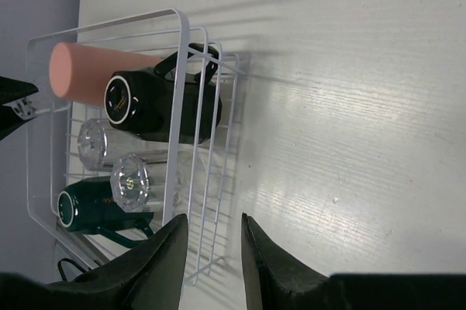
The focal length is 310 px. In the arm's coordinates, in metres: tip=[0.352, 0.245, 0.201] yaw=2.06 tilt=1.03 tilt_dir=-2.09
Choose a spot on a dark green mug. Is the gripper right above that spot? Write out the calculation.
Dark green mug: pixel (88, 208)
Going straight down, the gripper lands at: (353, 194)
Error right in the picture: about -0.279 m
Error up in the picture: about -0.027 m
Picture right, in the arm's axes = (cos(yaw), sin(yaw)) = (cos(2.06), sin(2.06)) = (-0.470, 0.883)
Picture up, in the arm's axes = (-sin(yaw), cos(yaw)) = (-0.883, -0.470)
Move = error right * picture right + error up * picture up = -0.279 * (-0.470, 0.883) + (-0.027) * (-0.883, -0.470) = (0.155, -0.234) m
Goal = tip + move = (0.352, 0.245) + (0.155, -0.234) = (0.507, 0.011) m
Length of the move = sqrt(0.155^2 + (-0.234)^2) = 0.281 m
Lined up (within 0.02 m)? 0.281 >= 0.02, so no
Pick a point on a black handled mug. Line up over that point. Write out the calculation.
Black handled mug: pixel (137, 94)
Going straight down, the gripper lands at: (353, 194)
Error right in the picture: about -0.157 m
Error up in the picture: about 0.095 m
Picture right, in the arm's axes = (cos(yaw), sin(yaw)) = (cos(2.06), sin(2.06)) = (-0.470, 0.883)
Picture up, in the arm's axes = (-sin(yaw), cos(yaw)) = (-0.883, -0.470)
Move = error right * picture right + error up * picture up = -0.157 * (-0.470, 0.883) + 0.095 * (-0.883, -0.470) = (-0.010, -0.183) m
Goal = tip + move = (0.352, 0.245) + (-0.010, -0.183) = (0.342, 0.062) m
Length of the move = sqrt((-0.010)^2 + (-0.183)^2) = 0.183 m
Lined up before the move (within 0.02 m)? 0.183 >= 0.02, so no
